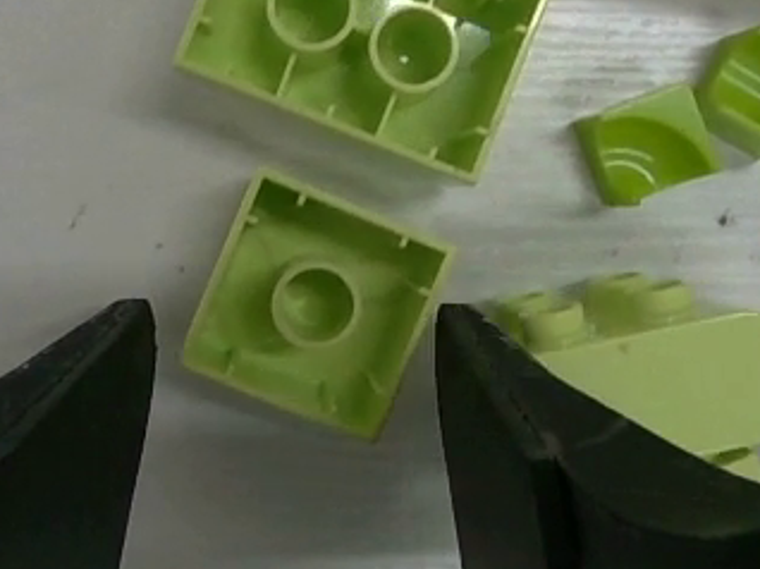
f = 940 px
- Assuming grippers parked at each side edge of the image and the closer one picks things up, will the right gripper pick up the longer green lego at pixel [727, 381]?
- yes
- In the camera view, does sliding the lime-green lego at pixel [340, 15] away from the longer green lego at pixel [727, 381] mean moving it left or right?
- left
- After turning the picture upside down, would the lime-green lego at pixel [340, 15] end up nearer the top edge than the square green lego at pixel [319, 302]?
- no
